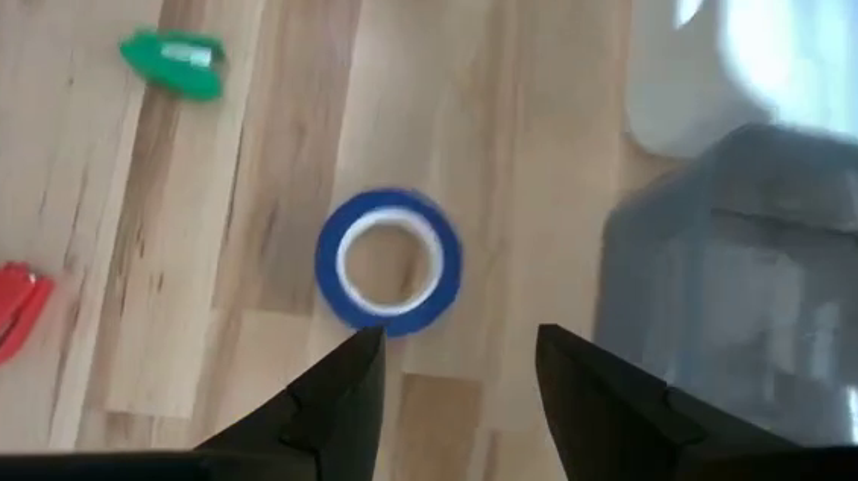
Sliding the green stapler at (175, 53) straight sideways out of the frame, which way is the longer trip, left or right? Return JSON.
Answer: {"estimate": "right"}
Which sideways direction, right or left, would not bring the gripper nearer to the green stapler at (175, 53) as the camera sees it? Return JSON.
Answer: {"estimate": "right"}
